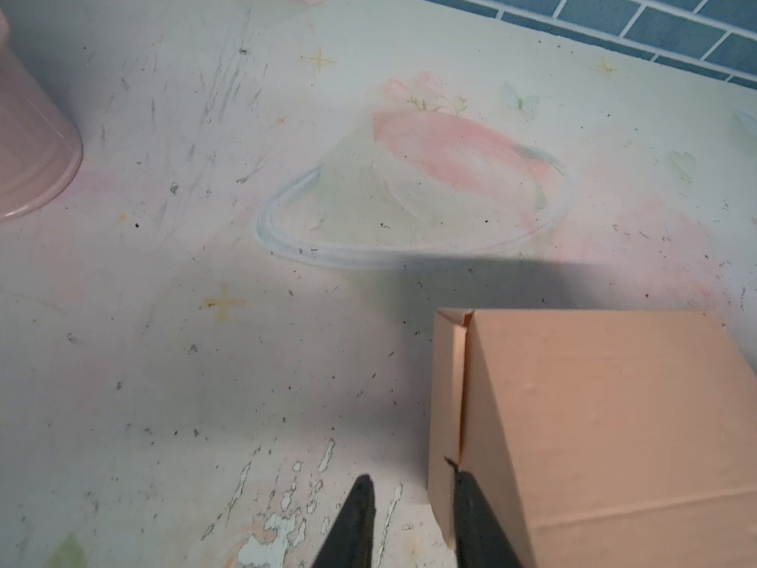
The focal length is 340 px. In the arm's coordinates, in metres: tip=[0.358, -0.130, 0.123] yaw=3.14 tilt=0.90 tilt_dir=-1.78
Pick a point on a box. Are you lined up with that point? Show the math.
Box: pixel (610, 420)
Spot straight below the gripper: (355, 470)
Offset right in the image ~ 0.092 m
Offset up in the image ~ 0.019 m
Image right, in the arm's axes = (cos(yaw), sin(yaw)) = (cos(3.14), sin(3.14)) = (-1.000, 0.002)
Image up, in the arm's axes = (-sin(yaw), cos(yaw)) = (-0.002, -1.000)
Move = offset right * image right + offset up * image up = 0.092 * (-1.000, 0.002) + 0.019 * (-0.002, -1.000) = (-0.092, -0.019) m
New position = tip + move = (0.358, -0.130) + (-0.092, -0.019) = (0.266, -0.149) m
Length of the move = sqrt((-0.092)**2 + (-0.019)**2) = 0.094 m
Lined up (within 0.02 m)? 0.094 >= 0.02, so no
